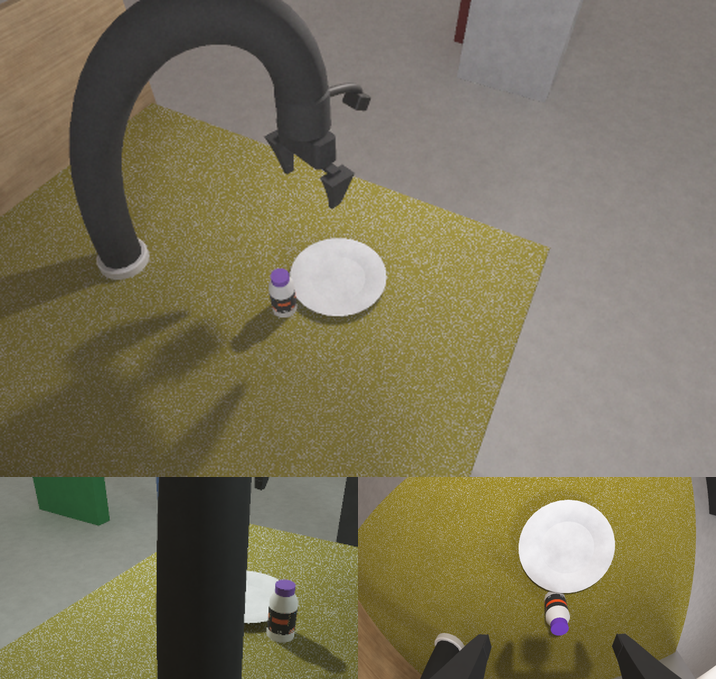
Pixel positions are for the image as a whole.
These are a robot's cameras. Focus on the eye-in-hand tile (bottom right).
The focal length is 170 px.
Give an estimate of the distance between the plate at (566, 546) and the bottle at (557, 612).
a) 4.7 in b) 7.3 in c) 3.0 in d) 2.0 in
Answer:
a)
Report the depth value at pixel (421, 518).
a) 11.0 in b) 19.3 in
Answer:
a)
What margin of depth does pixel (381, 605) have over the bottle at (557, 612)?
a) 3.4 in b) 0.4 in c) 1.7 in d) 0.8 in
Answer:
a)
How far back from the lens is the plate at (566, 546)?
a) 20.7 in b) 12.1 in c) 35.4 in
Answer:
b)
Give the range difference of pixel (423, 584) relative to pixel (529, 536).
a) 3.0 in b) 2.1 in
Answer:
b)
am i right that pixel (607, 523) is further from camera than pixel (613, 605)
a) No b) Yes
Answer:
a)
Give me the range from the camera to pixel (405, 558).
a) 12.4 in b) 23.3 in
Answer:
a)
